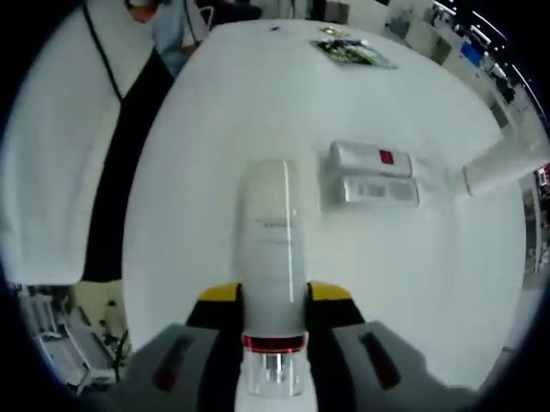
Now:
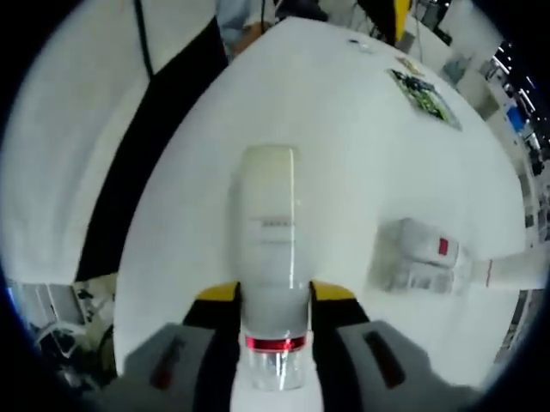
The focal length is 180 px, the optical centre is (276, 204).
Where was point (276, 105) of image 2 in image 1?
[216, 98]
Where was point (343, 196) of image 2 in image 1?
[278, 144]
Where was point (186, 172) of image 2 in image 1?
[159, 166]
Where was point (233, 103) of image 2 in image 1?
[184, 108]
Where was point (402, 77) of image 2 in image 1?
[324, 43]
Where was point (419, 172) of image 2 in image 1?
[351, 109]
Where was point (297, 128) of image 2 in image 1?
[234, 109]
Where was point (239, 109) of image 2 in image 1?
[189, 110]
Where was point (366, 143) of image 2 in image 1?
[293, 102]
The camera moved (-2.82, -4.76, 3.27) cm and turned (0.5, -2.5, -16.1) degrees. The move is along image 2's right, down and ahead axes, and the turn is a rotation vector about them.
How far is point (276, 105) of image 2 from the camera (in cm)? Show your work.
In image 1: (216, 98)
Lens distortion: too large to triangulate
Estimated depth ≈ 16.3 cm
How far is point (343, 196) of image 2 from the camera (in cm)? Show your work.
In image 1: (278, 144)
Lens distortion: small
With the camera's turn undone = (278, 144) rotated by (-0.5, 2.5, 16.1) degrees = (302, 150)
Disparity in y = 150 − 196 = -46 px
Pixels from centre = 150 − 204 = -54 px
Depth = (focal length × move down − pixels from centre × move ahead) / disparity = (180 × (-4.76) − (-54) × 3.27) / (-46) = (-856.8 − (-176.58)) / (-46) = -680.22 / (-46) = 14.8 cm
